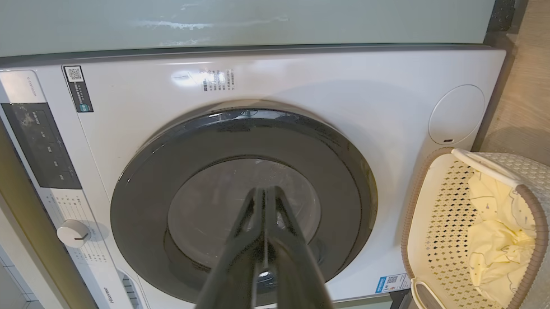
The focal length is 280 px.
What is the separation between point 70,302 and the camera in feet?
1.785

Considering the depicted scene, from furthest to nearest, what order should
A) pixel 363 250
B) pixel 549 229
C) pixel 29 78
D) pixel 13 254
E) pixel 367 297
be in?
pixel 367 297
pixel 363 250
pixel 13 254
pixel 29 78
pixel 549 229

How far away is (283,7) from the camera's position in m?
0.381

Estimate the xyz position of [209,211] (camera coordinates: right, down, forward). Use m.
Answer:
(-0.128, 0.111, 0.528)

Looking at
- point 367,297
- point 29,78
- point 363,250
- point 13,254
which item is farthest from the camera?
point 367,297

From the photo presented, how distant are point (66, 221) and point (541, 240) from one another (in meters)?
0.701

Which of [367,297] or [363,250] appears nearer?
[363,250]

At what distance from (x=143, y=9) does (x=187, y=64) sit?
8.7 cm

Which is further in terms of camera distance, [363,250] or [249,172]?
[363,250]

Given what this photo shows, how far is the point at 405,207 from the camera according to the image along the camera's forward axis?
0.584m

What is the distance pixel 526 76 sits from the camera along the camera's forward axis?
466 millimetres

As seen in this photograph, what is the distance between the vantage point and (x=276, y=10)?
381 mm

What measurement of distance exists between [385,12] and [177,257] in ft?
1.868

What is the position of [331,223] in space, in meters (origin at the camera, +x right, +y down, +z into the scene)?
(0.108, 0.136, 0.538)

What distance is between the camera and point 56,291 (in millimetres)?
505

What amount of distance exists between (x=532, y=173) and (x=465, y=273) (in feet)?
0.883

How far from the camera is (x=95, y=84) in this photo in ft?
1.254

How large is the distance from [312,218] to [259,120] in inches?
9.81

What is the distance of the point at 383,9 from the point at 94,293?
776mm

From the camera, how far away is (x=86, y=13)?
13.53 inches

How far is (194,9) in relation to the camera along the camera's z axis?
0.364 metres

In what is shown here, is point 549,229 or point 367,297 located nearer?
point 549,229

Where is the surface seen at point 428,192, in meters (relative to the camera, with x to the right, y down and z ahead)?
(0.296, 0.075, 0.535)
